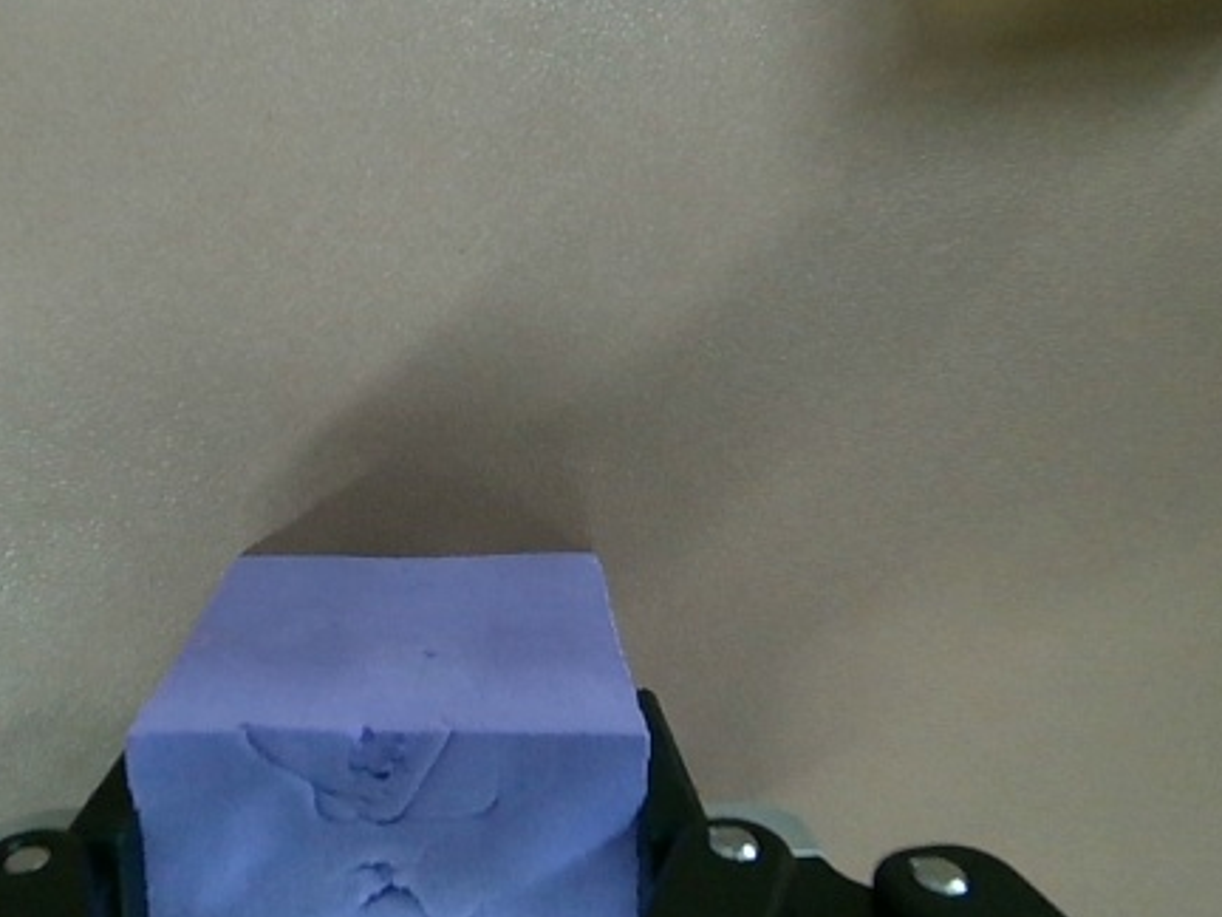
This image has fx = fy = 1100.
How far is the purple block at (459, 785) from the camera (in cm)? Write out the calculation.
Physical size ≈ 5.7 cm
Edge pixels: (134, 785), (643, 785)
Apparent size = 643 − 134 = 509 px
Depth = focal length × physical size / apparent size = 1100 × 5.7 / 509 = 12.3 cm
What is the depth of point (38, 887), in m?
0.107
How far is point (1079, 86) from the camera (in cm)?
16.9
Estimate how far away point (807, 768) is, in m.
0.184
